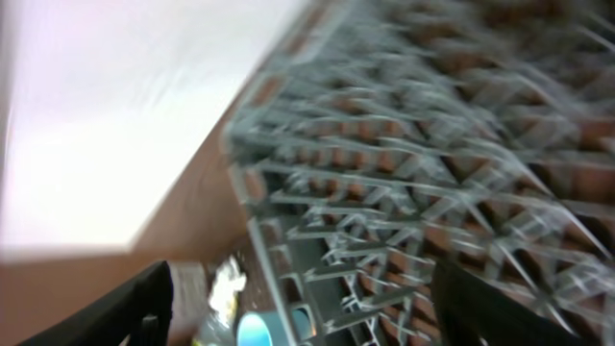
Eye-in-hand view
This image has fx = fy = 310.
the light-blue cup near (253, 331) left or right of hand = left
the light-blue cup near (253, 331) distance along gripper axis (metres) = 0.228
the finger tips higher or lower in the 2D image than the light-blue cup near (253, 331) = higher
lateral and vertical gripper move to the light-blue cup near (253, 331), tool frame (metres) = left: 0.073, then down: 0.310
